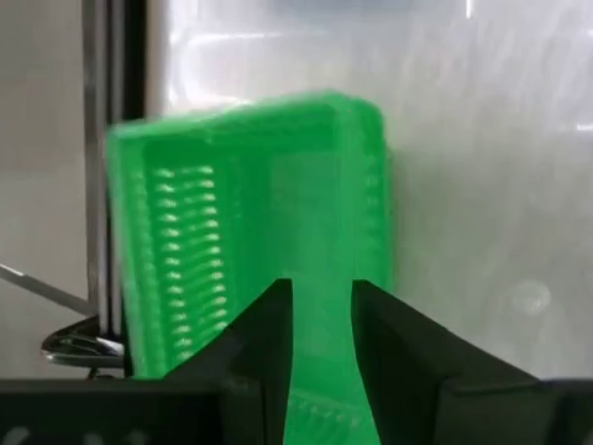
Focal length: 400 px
1. What's the length of the vector from pixel (544, 64) to pixel (313, 296)? [millimetres] No need to be exact. Reply in plain English.
About 142 mm apart.
2. Compute the norm of the vector from the green basket seen at (247, 210) to pixel (267, 333). [millimetres] No need to be exact. Reply in plain English.
roughly 138 mm
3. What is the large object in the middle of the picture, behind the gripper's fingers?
a green basket
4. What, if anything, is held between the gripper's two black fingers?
nothing
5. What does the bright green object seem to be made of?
plastic
